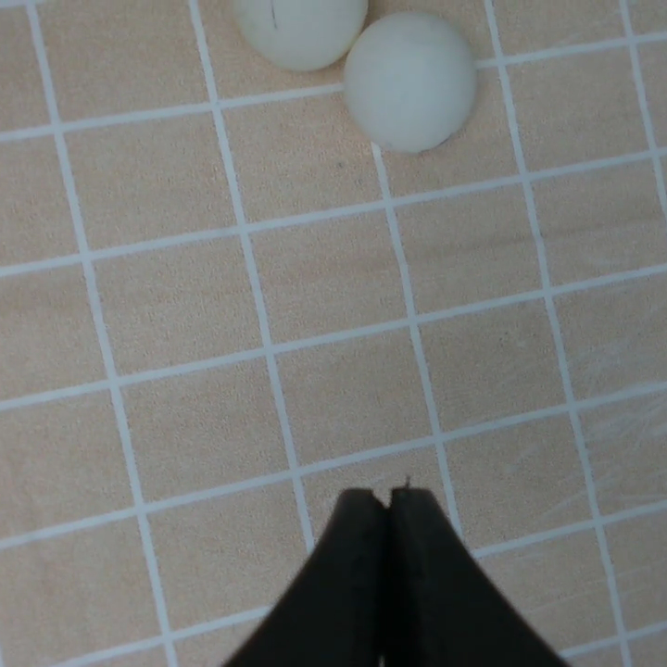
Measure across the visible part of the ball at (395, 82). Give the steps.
Physical span ≈ 3.9 cm
Opposite edges: (344, 82), (476, 82)
Span in the image = 476 − 344 = 132 px
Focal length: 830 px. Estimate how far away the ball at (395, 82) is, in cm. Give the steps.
Distance from the camera = focal length × physical span / span in the image = 830 × 3.9 / 132 = 24.5 cm
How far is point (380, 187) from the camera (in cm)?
26.8
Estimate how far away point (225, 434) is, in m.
0.257
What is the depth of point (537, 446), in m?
0.276
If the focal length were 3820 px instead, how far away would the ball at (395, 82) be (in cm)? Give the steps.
Distance from the camera = focal length × physical span / span in the image = 3820 × 3.9 / 132 = 112.9 cm
